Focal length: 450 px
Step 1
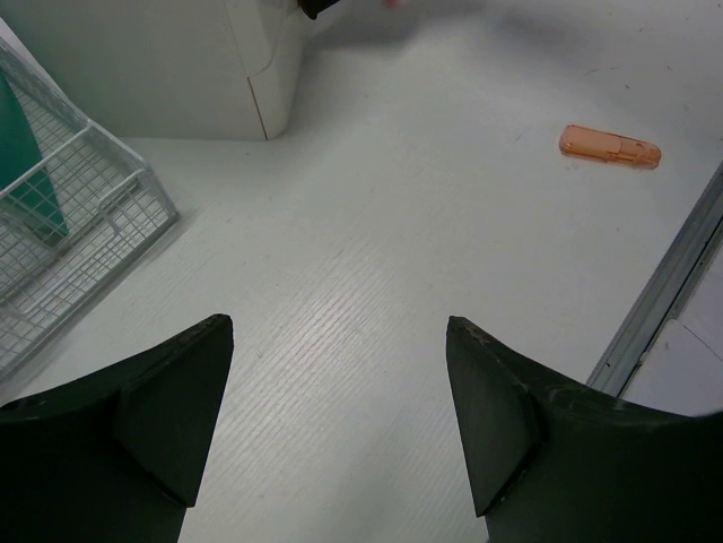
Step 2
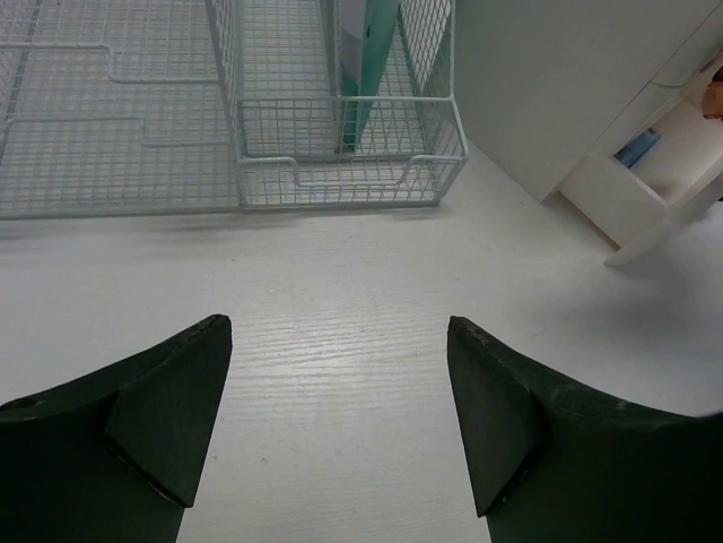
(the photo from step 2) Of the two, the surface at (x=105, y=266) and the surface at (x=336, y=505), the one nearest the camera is the surface at (x=336, y=505).
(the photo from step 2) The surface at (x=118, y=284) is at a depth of fourteen inches.
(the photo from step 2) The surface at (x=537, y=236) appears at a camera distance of sixteen inches.
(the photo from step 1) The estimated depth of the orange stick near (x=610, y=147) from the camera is fifteen inches.
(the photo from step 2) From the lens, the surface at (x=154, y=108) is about seventeen inches away.
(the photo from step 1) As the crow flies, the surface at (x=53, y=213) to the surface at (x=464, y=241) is fourteen inches.
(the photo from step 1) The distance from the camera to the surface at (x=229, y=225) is fifteen inches.
